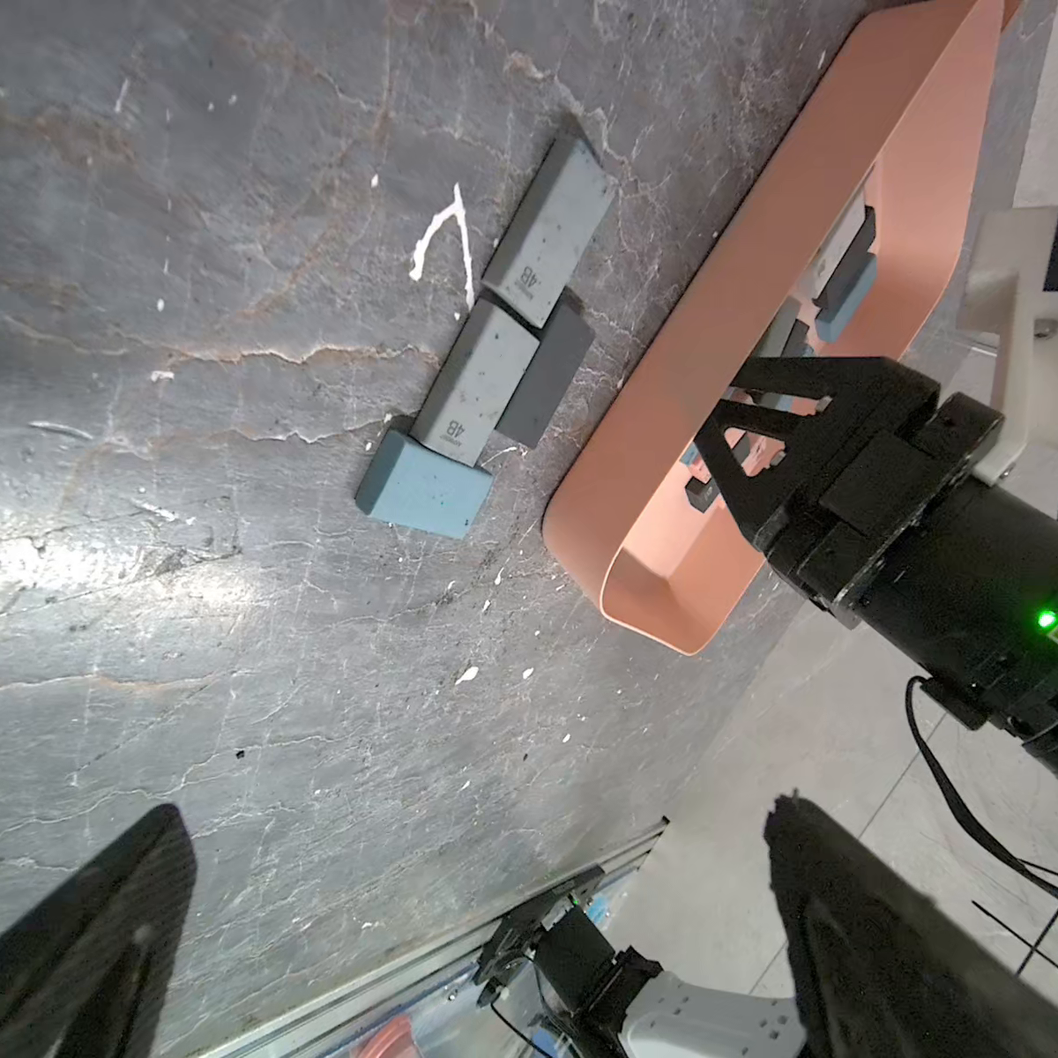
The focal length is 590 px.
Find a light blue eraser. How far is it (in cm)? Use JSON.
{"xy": [423, 490], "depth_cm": 18.6}
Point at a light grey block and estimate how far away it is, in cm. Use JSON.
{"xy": [569, 192], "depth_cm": 16.9}
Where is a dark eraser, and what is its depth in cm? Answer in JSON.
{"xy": [564, 346], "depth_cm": 19.9}
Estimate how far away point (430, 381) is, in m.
0.18
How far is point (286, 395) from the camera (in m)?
0.15
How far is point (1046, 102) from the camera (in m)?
0.45
